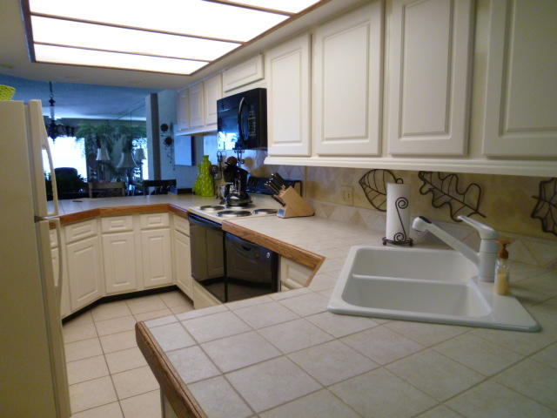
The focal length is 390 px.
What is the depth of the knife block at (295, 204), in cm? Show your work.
Endpoints: (277, 212), (314, 212)
Real size ≈ 28.3 cm
Size in pixels = 314 - 277 = 37 px
Depth = focal length * real size / size in pixels = 390 * 28.3 / 37 = 298.3 cm
